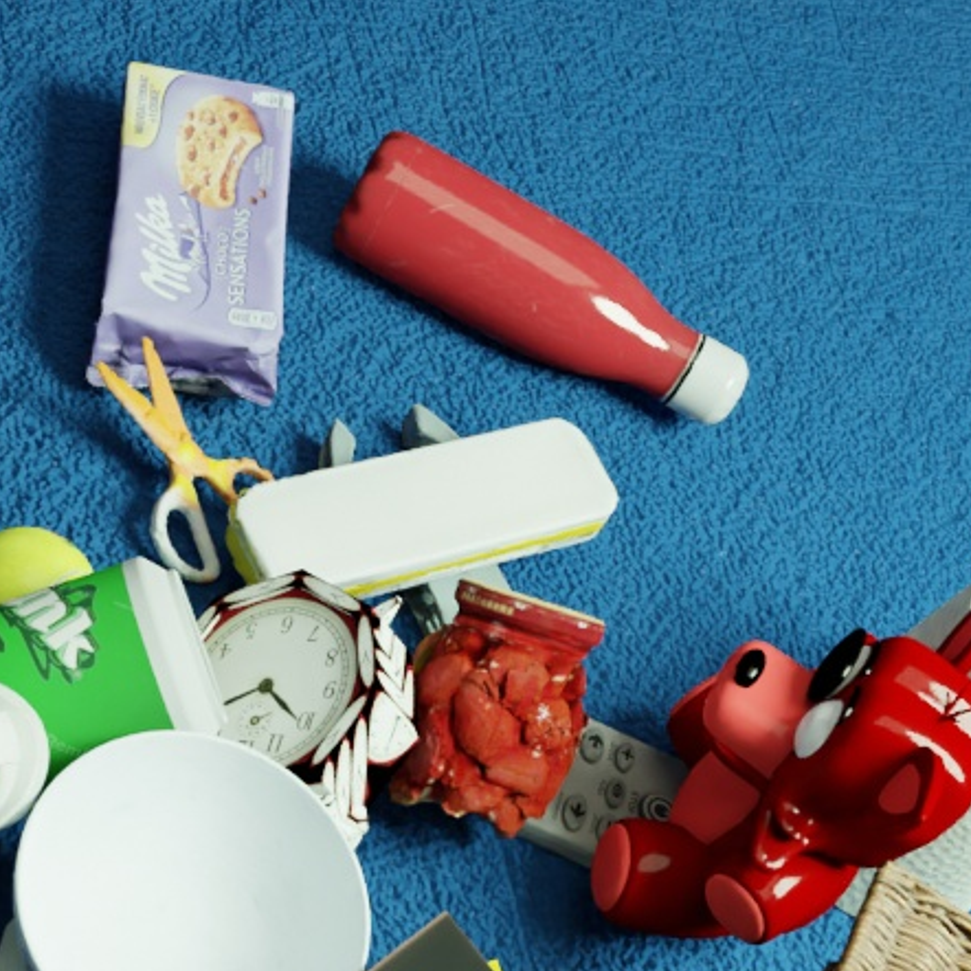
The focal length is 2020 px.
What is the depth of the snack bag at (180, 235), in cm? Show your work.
Edge pixels: (219, 78), (182, 388)
True span parallel to the image plane ≈ 16.4 cm
Span in the image = √((219 - 182)² + (388 - 78)²) = 312 px
Distance from the camera = focal length × true span / span in the image = 2020 × 16.4 / 312 = 106.2 cm
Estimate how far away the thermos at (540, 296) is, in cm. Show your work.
Edge pixels: (357, 181), (740, 398)
True span parallel to the image plane ≈ 24.1 cm
Span in the image = √((740 - 357)² + (398 - 181)²) = 440 px
Distance from the camera = focal length × true span / span in the image = 2020 × 24.1 / 440 = 110.6 cm
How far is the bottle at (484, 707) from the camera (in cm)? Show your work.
Edge pixels: (524, 595), (459, 817)
True span parallel to the image plane ≈ 10.6 cm
Span in the image = √((524 - 459)² + (817 - 595)²) = 231 px
Distance from the camera = focal length × true span / span in the image = 2020 × 10.6 / 231 = 92.7 cm
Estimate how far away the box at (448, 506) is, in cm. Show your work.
Edge pixels: (230, 553), (604, 469)
True span parallel to the image plane ≈ 18.9 cm
Span in the image = √((604 - 230)² + (553 - 469)²) = 383 px
Distance from the camera = focal length × true span / span in the image = 2020 × 18.9 / 383 = 99.7 cm
